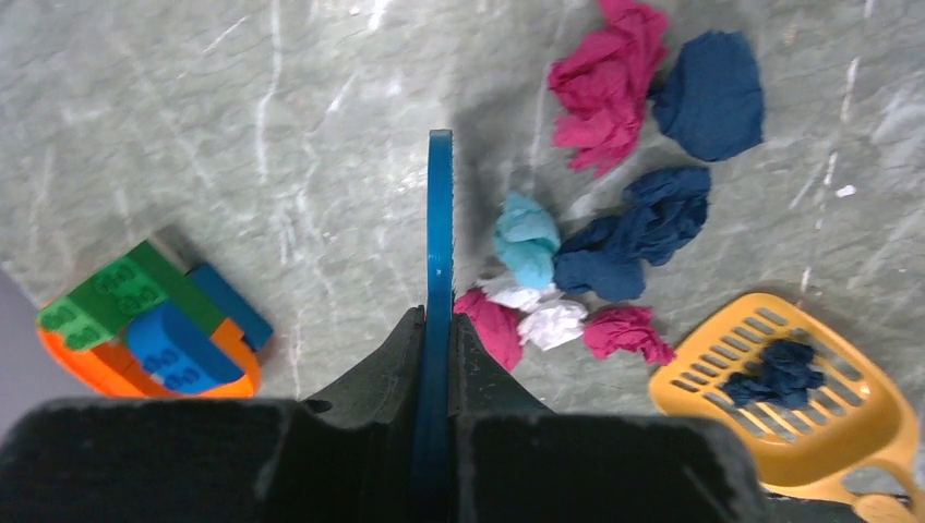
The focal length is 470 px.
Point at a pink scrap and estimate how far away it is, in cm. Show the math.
Location: (599, 81)
Endpoints: (552, 68), (645, 99)
Size in pixels = sqrt((645 - 552)**2 + (99 - 68)**2) = 98 px
Physical size ~ 4.0 cm
Distance from the camera = focal length * physical size / size in pixels = 470 * 4.0 / 98 = 19.2 cm
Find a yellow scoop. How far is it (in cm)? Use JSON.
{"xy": [791, 447], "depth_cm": 29.7}
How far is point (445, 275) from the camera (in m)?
0.122
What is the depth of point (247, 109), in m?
0.234
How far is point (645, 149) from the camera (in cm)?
22.0
